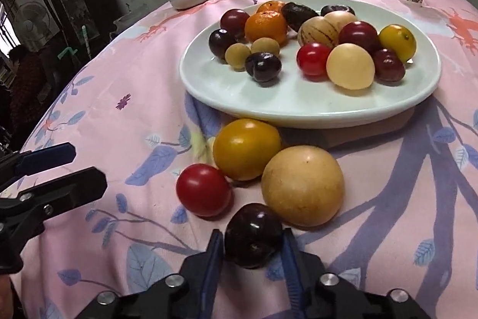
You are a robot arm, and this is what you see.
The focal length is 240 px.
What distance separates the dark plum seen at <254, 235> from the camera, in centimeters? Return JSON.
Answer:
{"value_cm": 11.0}
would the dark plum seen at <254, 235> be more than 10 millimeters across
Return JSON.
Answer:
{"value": true}
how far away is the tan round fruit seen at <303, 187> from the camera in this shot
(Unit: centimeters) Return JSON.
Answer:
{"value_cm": 11.2}
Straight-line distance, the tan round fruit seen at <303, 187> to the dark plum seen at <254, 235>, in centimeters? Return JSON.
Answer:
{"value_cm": 3.3}
